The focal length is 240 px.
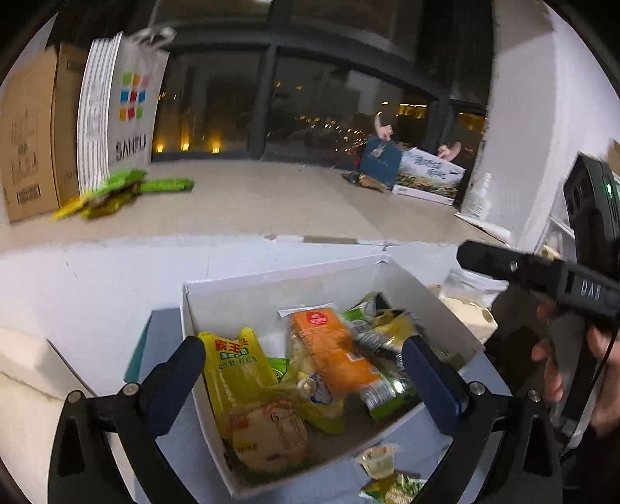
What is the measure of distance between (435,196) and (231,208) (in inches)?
26.87

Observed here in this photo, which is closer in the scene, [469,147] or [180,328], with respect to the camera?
[180,328]

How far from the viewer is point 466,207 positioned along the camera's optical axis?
2.212 feet

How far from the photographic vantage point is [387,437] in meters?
0.226

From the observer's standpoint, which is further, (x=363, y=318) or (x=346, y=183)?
(x=346, y=183)

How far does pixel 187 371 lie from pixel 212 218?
0.299 meters

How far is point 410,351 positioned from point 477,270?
0.073 metres

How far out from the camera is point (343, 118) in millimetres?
737

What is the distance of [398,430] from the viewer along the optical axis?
234 millimetres

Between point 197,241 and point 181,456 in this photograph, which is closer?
point 181,456

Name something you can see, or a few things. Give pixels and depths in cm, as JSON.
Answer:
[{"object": "round wrapped snack", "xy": [271, 438], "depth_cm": 18.0}, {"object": "small jelly cup", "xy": [378, 459], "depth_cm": 18.3}, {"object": "orange packet", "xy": [333, 349], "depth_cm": 24.6}, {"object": "yellow packet", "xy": [232, 365], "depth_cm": 23.7}, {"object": "white box", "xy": [271, 285], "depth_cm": 27.8}]

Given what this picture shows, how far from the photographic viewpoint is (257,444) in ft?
0.573

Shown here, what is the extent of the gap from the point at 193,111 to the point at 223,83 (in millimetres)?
135

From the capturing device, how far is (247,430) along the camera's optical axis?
181mm

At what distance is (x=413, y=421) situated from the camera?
24.4cm

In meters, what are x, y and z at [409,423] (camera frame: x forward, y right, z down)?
(0.241, 0.135, 0.203)

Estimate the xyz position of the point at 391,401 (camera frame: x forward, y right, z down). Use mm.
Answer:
(207, 89, 137)

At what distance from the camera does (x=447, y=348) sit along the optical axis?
0.841 feet
